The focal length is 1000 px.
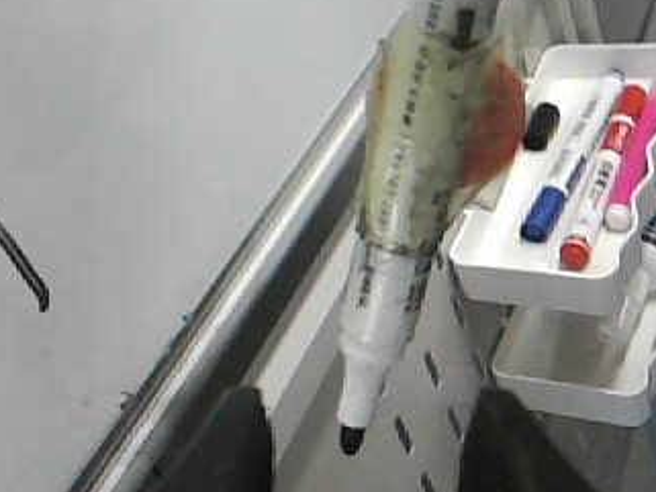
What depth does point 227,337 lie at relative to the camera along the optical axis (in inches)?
13.11

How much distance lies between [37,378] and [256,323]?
0.095 m

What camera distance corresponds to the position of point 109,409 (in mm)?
295

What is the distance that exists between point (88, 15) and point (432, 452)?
11.38 inches

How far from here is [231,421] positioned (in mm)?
102

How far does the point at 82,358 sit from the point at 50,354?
12 millimetres

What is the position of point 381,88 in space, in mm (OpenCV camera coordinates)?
(9, -27, 172)

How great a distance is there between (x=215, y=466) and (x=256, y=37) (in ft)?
0.892

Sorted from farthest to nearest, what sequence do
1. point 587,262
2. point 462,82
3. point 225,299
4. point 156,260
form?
point 587,262, point 225,299, point 156,260, point 462,82

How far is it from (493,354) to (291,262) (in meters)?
0.217

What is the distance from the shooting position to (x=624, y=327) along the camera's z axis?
1.793 feet

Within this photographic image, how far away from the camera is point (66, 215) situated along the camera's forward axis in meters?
0.278

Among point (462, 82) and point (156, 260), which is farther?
point (156, 260)

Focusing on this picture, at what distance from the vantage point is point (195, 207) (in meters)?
0.323

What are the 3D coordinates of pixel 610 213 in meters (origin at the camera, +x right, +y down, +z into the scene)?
(0.141, -0.016, 0.499)

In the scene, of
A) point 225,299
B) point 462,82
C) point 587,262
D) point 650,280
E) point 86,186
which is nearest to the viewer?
point 462,82

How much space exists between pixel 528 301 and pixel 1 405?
290 millimetres

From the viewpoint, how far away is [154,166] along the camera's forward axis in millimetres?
306

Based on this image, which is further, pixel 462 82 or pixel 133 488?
pixel 133 488

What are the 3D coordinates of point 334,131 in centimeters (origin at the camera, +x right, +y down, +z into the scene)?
(0.2, -4.4, 38.9)

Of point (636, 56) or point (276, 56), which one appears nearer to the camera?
point (276, 56)

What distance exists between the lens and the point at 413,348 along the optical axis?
0.471m

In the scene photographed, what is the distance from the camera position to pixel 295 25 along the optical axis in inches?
14.44
